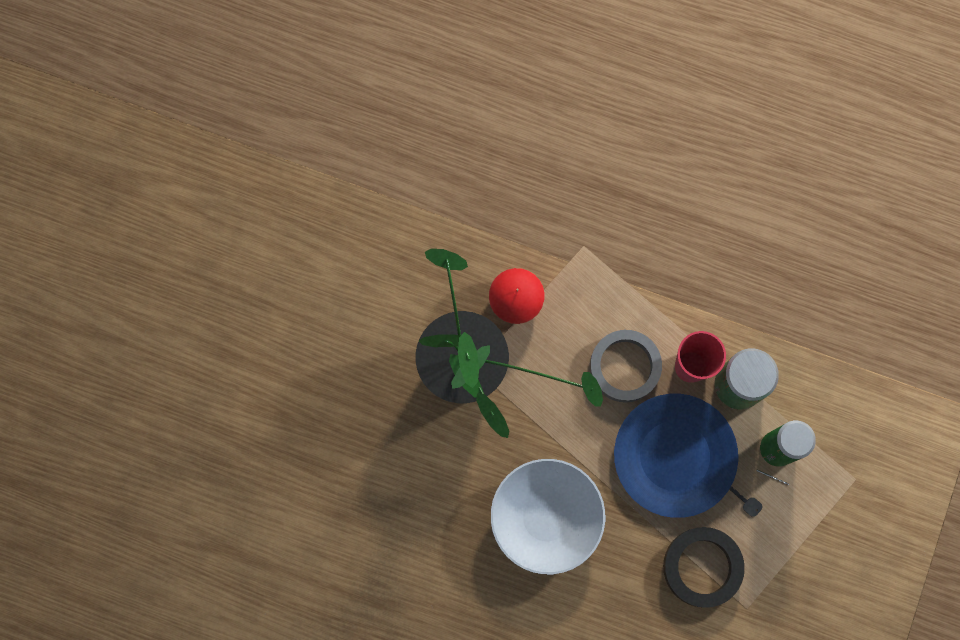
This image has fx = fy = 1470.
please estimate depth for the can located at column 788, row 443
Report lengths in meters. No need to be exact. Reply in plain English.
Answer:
About 2.0 m.
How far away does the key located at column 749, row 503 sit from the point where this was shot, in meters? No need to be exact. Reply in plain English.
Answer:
Its depth is about 2.1 m.
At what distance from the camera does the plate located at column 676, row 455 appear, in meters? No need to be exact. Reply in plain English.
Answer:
Looks like 2.1 m.
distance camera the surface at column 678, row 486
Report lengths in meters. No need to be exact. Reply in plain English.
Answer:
Approximately 2.1 m.
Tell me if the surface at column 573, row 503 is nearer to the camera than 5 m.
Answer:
Yes.
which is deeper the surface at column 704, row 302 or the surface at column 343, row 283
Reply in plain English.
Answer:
The surface at column 704, row 302.
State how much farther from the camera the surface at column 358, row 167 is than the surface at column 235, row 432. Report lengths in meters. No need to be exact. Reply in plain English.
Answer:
1.0 m farther.
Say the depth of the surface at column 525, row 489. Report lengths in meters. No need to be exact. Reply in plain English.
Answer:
About 2.1 m.
